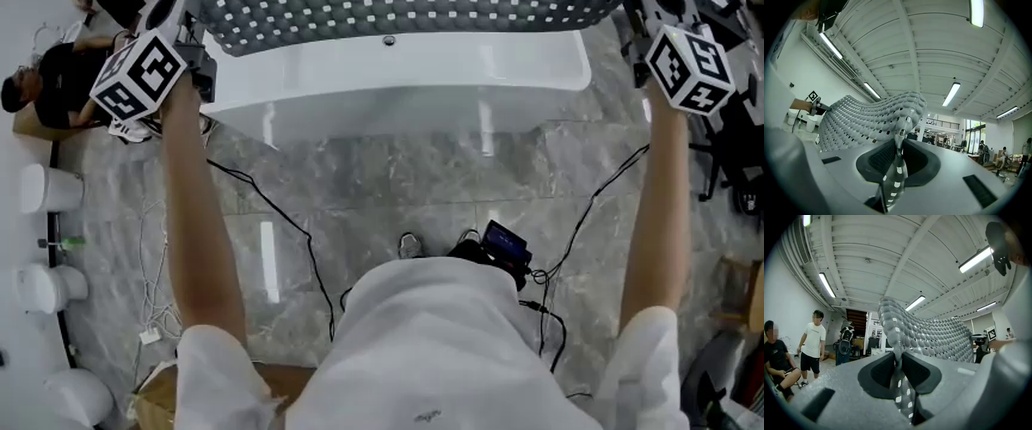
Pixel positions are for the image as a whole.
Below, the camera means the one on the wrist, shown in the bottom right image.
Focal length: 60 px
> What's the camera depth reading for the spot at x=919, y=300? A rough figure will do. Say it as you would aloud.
one hundred ninety-nine centimetres
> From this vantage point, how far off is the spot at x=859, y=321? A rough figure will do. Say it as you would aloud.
three hundred sixty-six centimetres
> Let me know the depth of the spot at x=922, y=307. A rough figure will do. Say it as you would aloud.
two hundred ninety-five centimetres
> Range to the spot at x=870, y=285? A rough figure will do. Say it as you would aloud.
one hundred eighty centimetres
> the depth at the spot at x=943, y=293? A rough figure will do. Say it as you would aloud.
one hundred ninety centimetres
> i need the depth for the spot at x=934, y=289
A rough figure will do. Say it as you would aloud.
one hundred eighty centimetres
